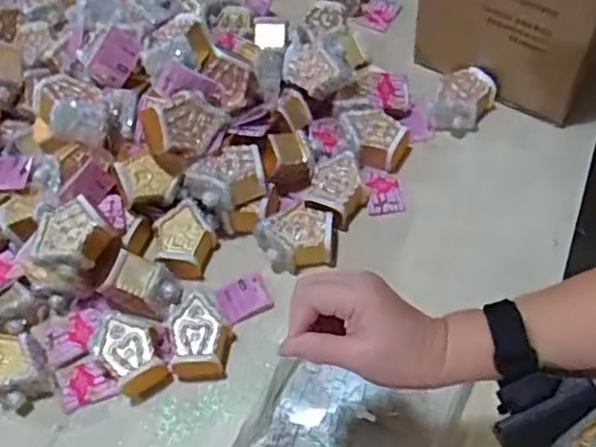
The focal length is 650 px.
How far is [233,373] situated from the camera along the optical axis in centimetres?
67.7

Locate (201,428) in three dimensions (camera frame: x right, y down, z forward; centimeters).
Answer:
(-9.7, 20.5, 64.8)

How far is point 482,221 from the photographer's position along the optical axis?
30.12 inches

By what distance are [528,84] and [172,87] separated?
0.427 m

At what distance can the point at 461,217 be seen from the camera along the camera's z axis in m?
0.765

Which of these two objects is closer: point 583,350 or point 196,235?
point 583,350

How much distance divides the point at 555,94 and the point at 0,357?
2.282ft

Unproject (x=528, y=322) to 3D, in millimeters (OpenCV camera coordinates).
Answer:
(160, 69, 451)

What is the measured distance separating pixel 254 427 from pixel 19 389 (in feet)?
0.789

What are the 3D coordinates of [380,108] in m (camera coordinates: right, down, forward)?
(0.102, -0.142, 0.801)

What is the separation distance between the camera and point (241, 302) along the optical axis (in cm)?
71.3

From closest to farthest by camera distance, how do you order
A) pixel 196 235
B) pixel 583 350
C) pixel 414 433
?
pixel 583 350 → pixel 414 433 → pixel 196 235

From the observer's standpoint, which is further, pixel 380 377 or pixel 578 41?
pixel 578 41

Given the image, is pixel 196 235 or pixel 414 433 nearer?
pixel 414 433

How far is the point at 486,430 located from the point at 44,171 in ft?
1.744

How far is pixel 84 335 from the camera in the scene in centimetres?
70.6

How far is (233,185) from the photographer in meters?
0.700

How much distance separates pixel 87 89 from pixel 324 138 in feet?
0.945

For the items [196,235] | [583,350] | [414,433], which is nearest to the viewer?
[583,350]

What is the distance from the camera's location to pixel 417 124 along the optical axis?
818 mm

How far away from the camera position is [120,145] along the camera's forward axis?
29.56 inches

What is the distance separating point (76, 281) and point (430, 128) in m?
0.459

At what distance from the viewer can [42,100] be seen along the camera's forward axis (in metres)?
0.705
